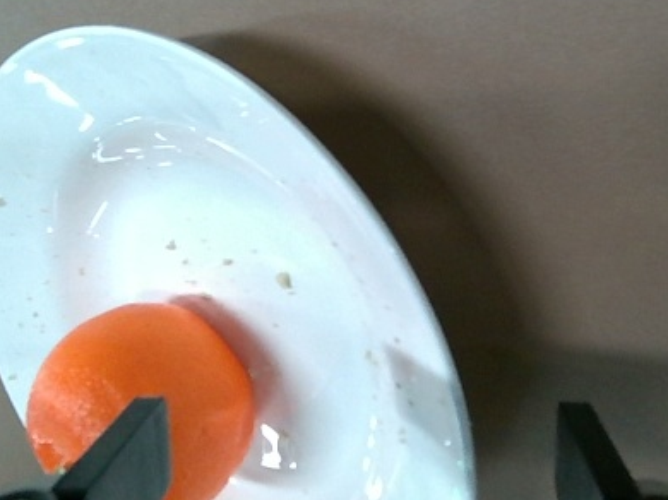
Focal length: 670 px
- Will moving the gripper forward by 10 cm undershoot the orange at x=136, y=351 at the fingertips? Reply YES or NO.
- NO
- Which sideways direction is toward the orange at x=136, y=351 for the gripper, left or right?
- left
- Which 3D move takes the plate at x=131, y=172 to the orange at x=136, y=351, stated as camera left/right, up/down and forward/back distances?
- 1.2 cm to the right, 5.9 cm down and 2.4 cm back
